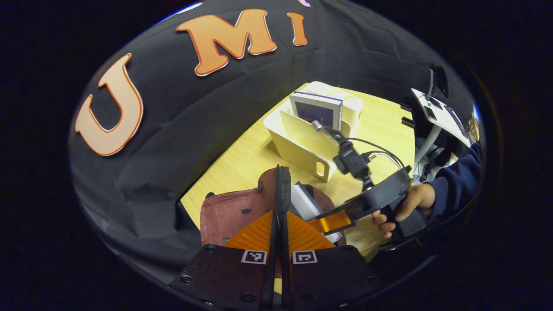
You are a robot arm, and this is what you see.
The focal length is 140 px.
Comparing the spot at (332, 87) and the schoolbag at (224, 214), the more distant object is the spot at (332, 87).
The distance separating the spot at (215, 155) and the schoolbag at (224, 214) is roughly 33 centimetres.
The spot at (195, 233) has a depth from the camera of 45 centimetres.
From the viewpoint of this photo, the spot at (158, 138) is 32 centimetres away.
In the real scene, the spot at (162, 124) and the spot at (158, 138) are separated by 6 centimetres, point to point.
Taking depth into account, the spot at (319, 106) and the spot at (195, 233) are 73 centimetres apart.
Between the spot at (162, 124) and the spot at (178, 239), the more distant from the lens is the spot at (178, 239).
